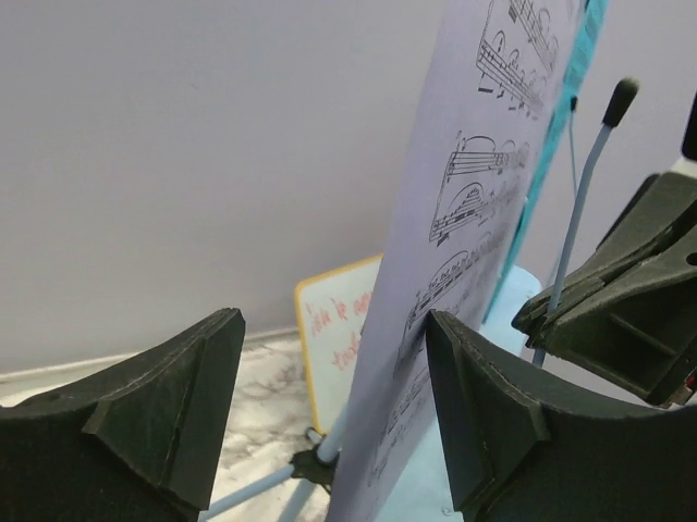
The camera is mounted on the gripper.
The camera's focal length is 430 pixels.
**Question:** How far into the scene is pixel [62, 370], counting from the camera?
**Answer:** Approximately 68.4 cm

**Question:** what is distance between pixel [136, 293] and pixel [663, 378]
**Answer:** Approximately 69.4 cm

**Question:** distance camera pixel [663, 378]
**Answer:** Approximately 19.1 cm

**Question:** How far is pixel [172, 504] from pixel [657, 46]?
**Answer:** Approximately 88.7 cm

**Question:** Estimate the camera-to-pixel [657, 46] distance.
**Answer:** Approximately 67.8 cm

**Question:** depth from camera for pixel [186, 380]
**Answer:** Approximately 10.0 cm

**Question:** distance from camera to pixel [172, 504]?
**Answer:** Approximately 9.3 cm

